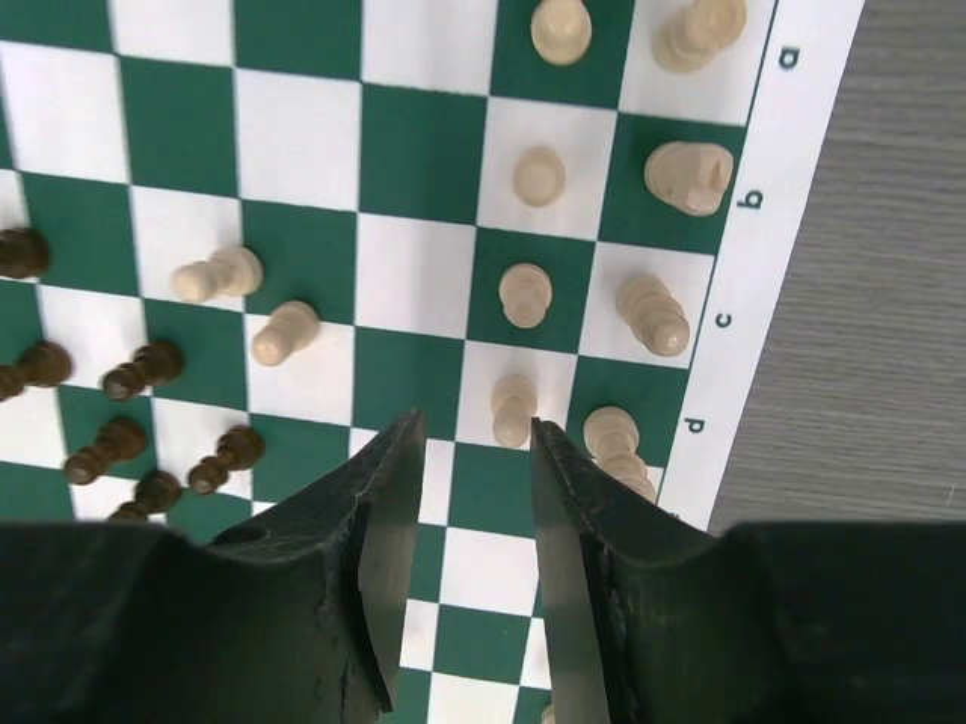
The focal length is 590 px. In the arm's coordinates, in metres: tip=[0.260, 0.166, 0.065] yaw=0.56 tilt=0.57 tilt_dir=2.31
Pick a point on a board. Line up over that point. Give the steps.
Board: pixel (785, 227)
Spot straight below the gripper: (493, 369)
Error right in the image ≈ 0.086 m
Error up in the image ≈ 0.047 m
Image right, in the arm's axes = (cos(yaw), sin(yaw)) = (cos(0.56), sin(0.56)) = (0.847, 0.531)
Image up, in the arm's axes = (-sin(yaw), cos(yaw)) = (-0.531, 0.847)
Move = error right × image right + error up × image up = 0.086 × (0.847, 0.531) + 0.047 × (-0.531, 0.847) = (0.048, 0.085) m
New position = tip + move = (0.260, 0.166) + (0.048, 0.085) = (0.308, 0.251) m
Distance to move = √(0.048² + 0.085²) = 0.098 m
Lined up before moving (within 0.02 m)? 0.098 ≥ 0.02, so no
